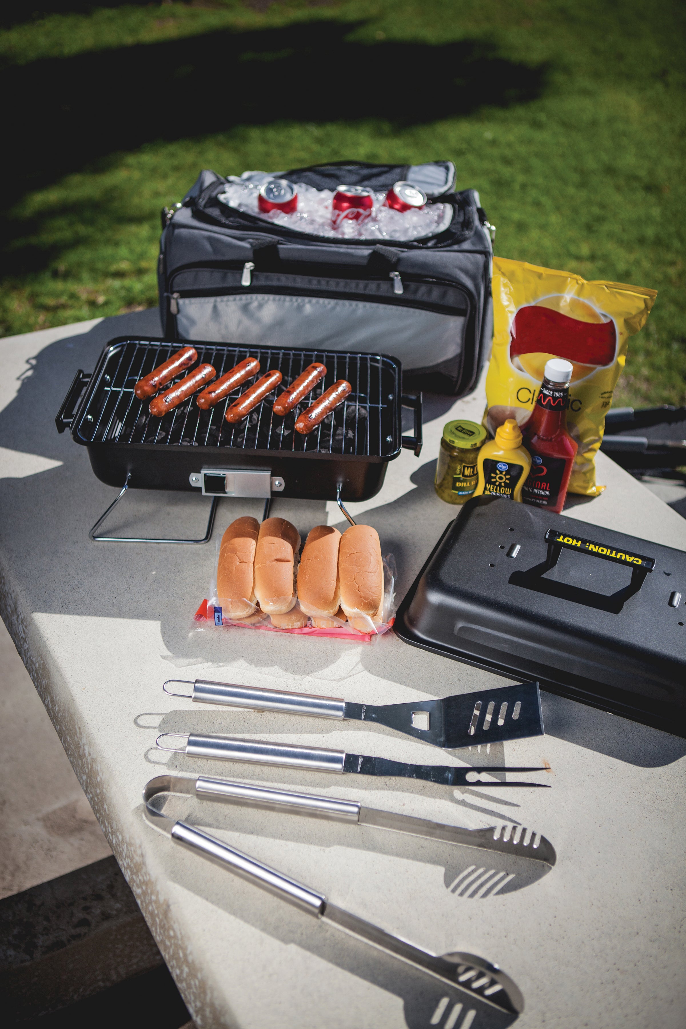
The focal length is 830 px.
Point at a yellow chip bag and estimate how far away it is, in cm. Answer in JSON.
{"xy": [566, 335], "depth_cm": 99.7}
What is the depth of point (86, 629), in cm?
92.0
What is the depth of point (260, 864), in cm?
72.6
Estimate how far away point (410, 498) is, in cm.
111.0
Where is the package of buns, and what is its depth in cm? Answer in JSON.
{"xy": [302, 580], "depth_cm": 91.0}
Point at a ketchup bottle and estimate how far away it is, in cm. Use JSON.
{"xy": [550, 439], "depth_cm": 98.2}
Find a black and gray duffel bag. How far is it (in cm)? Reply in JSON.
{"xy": [334, 276], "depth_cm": 117.7}
